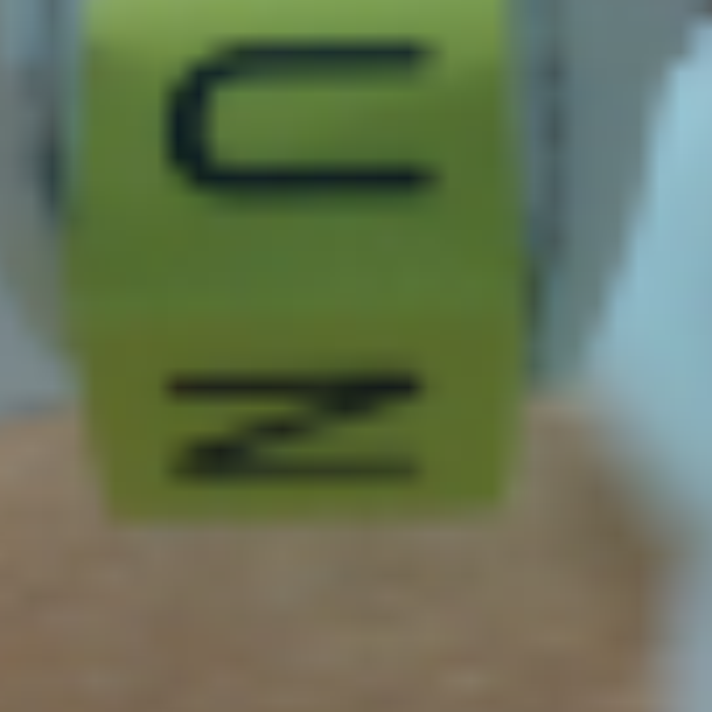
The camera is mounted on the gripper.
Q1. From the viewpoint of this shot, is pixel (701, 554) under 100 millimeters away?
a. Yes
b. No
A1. b. No

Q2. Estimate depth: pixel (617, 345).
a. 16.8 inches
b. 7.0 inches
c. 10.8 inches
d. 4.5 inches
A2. c. 10.8 inches

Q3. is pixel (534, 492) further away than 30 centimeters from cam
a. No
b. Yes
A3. b. Yes

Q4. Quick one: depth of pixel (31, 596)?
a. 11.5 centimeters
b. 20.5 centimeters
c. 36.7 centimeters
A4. c. 36.7 centimeters

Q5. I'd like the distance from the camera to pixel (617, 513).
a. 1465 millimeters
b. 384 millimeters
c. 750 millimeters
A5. b. 384 millimeters

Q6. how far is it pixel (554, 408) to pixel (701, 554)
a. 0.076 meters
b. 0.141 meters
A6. b. 0.141 meters

